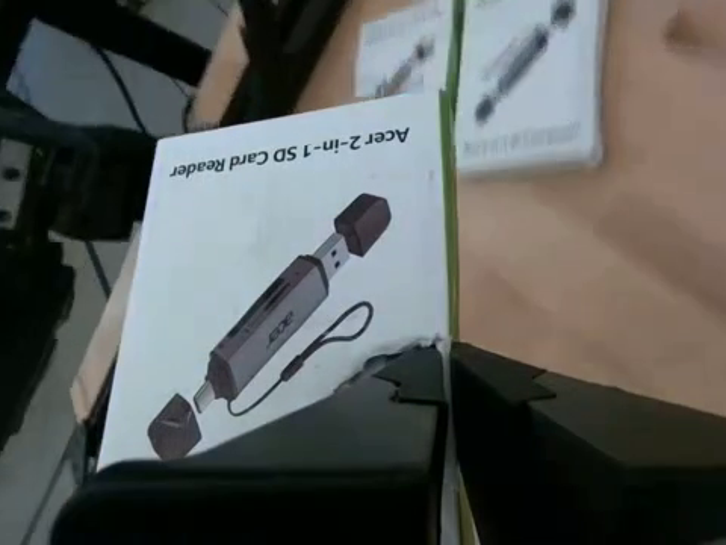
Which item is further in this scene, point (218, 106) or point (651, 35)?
point (218, 106)

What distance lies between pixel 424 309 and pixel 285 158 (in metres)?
0.06

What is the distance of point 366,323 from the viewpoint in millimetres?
112

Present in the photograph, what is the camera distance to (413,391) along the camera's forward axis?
6.9cm

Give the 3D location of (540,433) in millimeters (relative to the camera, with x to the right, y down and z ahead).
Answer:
(22, 19, 58)

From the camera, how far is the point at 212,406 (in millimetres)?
120

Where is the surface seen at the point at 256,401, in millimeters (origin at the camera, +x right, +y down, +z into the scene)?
(-25, 30, 116)

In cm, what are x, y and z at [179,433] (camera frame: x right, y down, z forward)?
(-4.4, 3.9, 12.0)

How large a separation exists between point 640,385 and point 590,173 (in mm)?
94

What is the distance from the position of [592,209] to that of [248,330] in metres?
0.16

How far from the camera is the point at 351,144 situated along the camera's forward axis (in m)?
0.13

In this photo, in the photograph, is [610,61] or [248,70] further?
[248,70]

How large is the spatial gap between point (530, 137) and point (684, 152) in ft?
0.21

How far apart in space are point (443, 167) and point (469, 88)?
0.15 meters

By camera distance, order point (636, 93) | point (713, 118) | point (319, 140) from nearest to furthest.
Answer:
point (319, 140), point (713, 118), point (636, 93)

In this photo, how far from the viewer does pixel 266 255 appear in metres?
0.13

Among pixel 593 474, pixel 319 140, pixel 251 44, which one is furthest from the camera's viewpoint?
pixel 251 44

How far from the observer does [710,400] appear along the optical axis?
17.6cm

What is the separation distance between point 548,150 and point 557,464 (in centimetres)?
19.0

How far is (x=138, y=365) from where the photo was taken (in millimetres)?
131

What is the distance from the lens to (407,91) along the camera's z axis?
272 millimetres

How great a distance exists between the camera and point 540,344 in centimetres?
22.4

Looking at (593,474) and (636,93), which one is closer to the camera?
(593,474)
